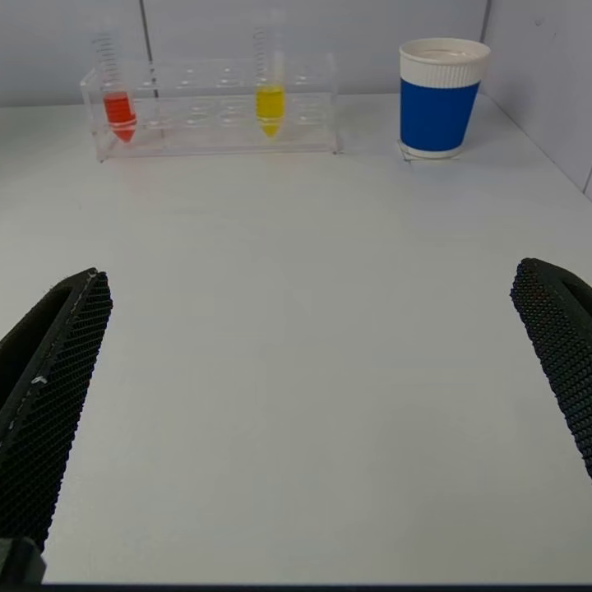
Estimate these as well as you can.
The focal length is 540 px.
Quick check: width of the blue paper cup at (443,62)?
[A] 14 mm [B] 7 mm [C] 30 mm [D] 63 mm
D

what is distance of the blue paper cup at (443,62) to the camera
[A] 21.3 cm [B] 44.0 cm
B

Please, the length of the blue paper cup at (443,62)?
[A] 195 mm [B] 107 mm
B

